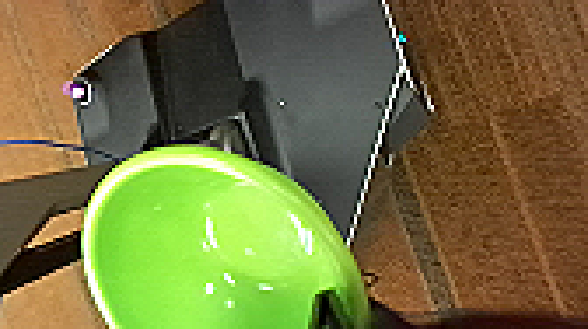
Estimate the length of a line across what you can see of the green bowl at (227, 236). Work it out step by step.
Actual size ≈ 10.8 cm
Edge pixels: (82, 236), (337, 236)
Size in pixels = 337 - 82 = 255 px
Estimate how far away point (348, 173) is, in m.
0.461
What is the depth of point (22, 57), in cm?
111.4
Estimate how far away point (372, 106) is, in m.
0.448
